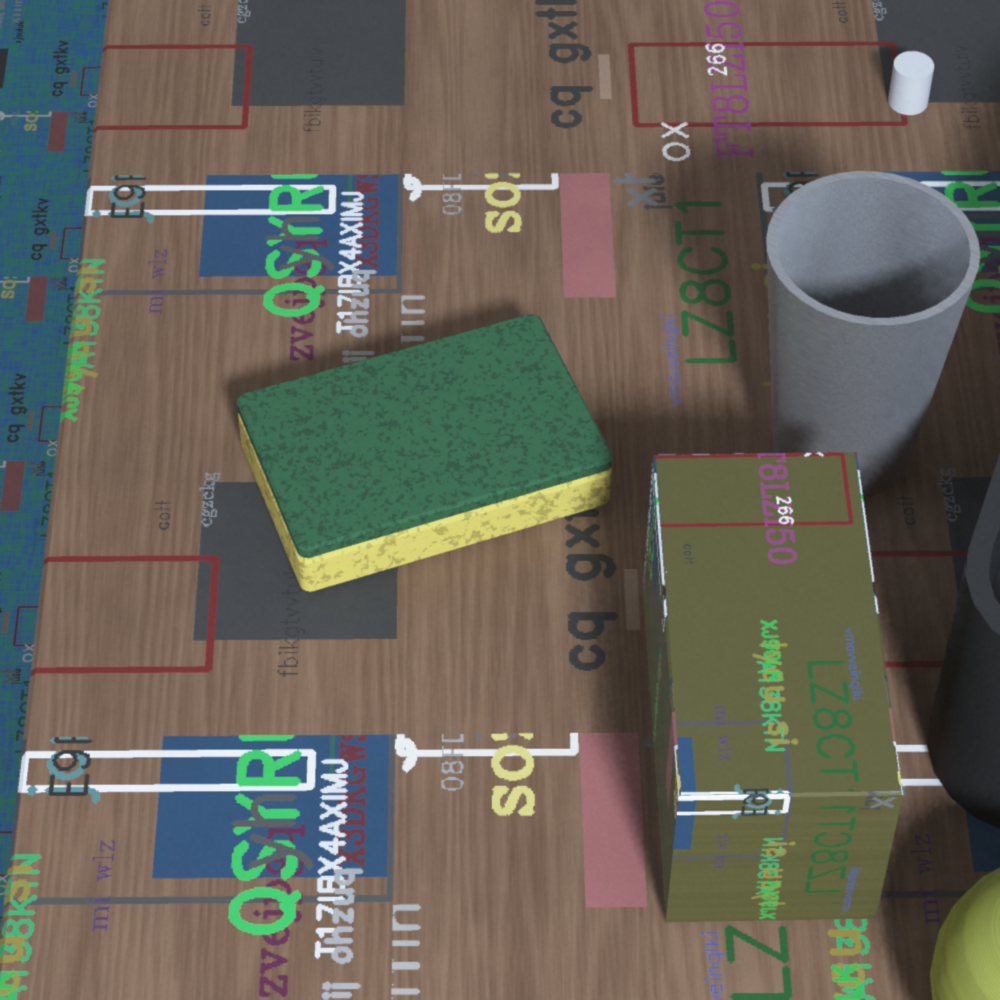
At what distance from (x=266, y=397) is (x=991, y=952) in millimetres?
313

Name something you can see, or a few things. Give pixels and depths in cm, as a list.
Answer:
- cup [872,273]: 90.8 cm
- sponge [423,451]: 90.4 cm

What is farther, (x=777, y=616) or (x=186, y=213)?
(x=186, y=213)

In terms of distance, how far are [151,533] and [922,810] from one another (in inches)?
10.58

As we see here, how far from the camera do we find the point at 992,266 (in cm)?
99.1

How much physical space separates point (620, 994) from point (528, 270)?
29.3 cm

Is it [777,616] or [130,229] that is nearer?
[777,616]

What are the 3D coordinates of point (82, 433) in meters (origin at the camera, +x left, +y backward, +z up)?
(0.143, -0.940, 0.023)

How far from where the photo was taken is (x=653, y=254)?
994 millimetres

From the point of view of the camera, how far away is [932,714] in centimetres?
85.7

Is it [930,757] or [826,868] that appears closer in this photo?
[826,868]

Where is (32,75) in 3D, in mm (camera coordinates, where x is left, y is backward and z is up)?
(363, -2130, 329)

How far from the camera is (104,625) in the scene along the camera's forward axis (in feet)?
2.919

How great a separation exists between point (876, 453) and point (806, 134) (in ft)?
0.591

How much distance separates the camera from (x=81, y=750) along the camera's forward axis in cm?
86.0

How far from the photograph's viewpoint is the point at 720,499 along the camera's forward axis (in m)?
0.834

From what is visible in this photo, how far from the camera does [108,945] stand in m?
0.816

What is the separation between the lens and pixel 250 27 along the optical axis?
1069 millimetres
